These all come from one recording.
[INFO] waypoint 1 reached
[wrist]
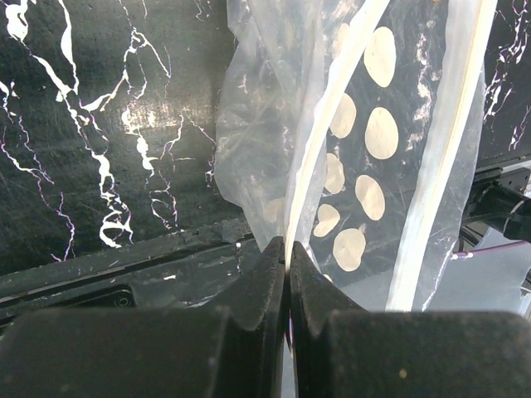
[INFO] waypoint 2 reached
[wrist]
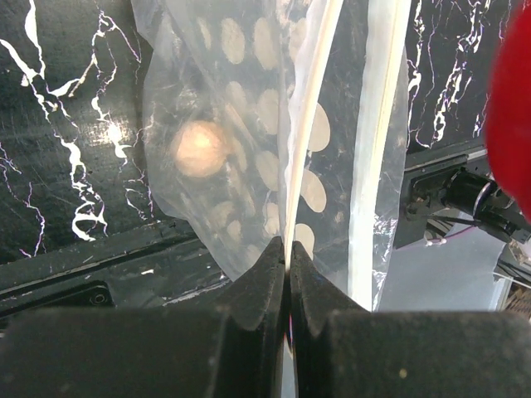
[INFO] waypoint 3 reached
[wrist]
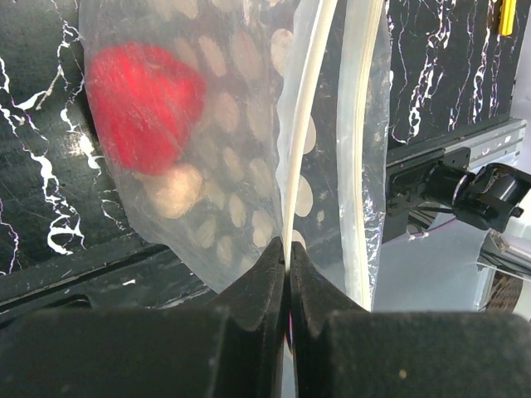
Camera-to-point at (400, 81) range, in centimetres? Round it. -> 46 cm
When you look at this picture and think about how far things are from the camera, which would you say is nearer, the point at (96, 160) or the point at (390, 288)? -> The point at (96, 160)
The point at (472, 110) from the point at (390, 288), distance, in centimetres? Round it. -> 34 cm
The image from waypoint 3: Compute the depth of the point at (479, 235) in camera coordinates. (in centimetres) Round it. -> 75 cm
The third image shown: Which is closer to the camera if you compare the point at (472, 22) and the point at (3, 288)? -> The point at (3, 288)
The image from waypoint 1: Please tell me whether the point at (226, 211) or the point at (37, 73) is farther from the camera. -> The point at (226, 211)
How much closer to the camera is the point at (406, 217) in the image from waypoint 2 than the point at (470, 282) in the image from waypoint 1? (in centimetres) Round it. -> 11 cm
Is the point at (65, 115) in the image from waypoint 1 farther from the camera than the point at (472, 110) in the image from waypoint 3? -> No
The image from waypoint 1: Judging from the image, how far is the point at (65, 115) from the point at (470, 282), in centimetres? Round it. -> 68 cm
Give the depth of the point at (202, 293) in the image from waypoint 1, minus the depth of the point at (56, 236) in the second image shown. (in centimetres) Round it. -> 9 cm
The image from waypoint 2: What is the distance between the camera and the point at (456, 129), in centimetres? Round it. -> 51 cm
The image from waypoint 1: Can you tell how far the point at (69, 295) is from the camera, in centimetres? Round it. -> 34 cm
